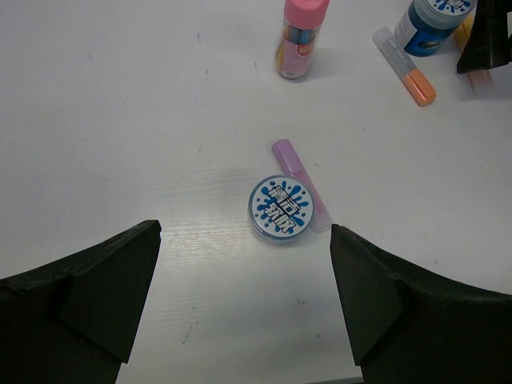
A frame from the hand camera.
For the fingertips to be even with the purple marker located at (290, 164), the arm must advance 0.177 m.
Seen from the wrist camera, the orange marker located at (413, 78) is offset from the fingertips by 0.203 m right.
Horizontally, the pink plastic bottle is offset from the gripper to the right.
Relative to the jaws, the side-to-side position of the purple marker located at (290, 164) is 0.045 m right.
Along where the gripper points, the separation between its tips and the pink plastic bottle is 0.241 m.
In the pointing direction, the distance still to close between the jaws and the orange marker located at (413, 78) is 0.286 m.
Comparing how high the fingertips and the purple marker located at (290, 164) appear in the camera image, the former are lower.
